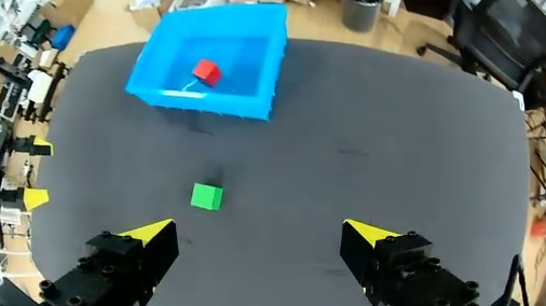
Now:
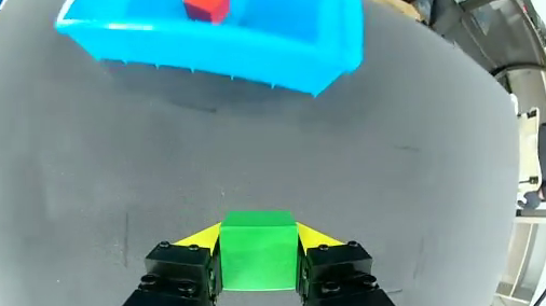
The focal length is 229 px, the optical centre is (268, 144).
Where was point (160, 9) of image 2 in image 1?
[185, 75]
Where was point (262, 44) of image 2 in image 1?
[214, 99]
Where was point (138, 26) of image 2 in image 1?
[165, 94]
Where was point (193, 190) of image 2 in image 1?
[198, 175]
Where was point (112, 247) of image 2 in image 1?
[153, 207]
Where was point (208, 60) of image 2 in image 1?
[204, 107]
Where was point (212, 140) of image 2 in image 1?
[209, 149]
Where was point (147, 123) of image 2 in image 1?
[178, 140]
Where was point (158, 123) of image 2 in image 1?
[183, 140]
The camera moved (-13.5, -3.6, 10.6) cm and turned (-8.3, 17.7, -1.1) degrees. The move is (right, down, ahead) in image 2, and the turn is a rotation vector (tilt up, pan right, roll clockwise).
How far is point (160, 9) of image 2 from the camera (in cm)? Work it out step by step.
Same point in image 1: (185, 75)
Lens distortion: too large to triangulate
Estimated depth ≈ 17.9 cm
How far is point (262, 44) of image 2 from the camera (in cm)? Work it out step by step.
Same point in image 1: (214, 99)
Lens distortion: too large to triangulate
Estimated depth ≈ 11.4 cm
